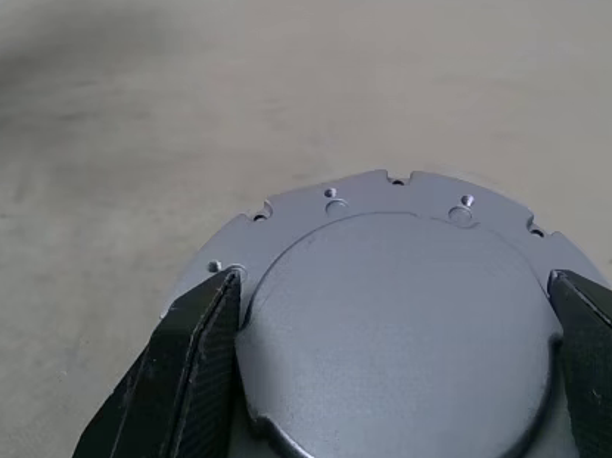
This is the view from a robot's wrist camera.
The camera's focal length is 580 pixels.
- Work out how far the point at column 37, row 212 is from the camera's viewpoint. Tell me briefly.
- It's 0.169 m away.
- Work out how far the lid at column 390, row 352 is from the camera's viewpoint. Tell me briefly.
- It's 0.092 m away.
- Work out how far the point at column 148, row 168 is from the camera's viewpoint. Tell me briefly.
- It's 0.177 m away.
